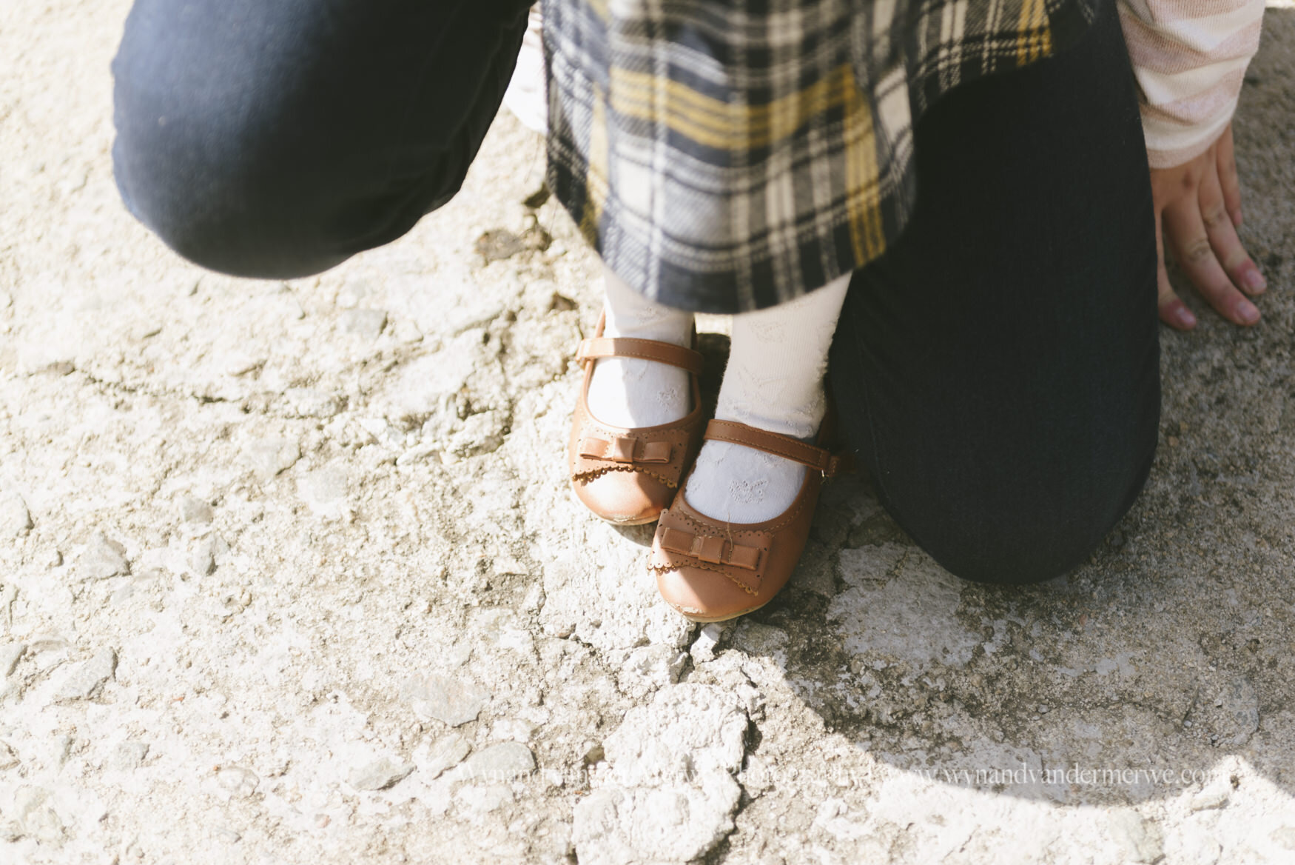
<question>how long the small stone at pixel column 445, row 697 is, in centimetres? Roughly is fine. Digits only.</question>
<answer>5</answer>
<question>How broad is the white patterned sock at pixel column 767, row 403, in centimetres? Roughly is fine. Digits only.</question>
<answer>6</answer>
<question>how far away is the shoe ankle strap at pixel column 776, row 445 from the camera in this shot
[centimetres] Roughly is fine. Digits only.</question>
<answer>65</answer>
